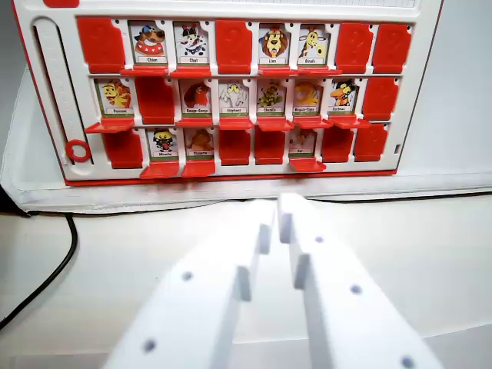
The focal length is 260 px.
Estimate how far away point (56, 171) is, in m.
0.25
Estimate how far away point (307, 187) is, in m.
0.27
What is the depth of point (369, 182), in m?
0.27
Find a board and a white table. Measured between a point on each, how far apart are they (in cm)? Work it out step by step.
Board: pixel (231, 92), depth: about 22.6 cm
White table: pixel (430, 254), depth: about 26.5 cm
Gap across the image: about 24.6 cm
Depth gap = 26.5 - 22.6 = 3.9 cm
Distance = sqrt(gap across the image^2 + depth gap^2) = sqrt(24.6^2 + 3.9^2) = 24.9 cm
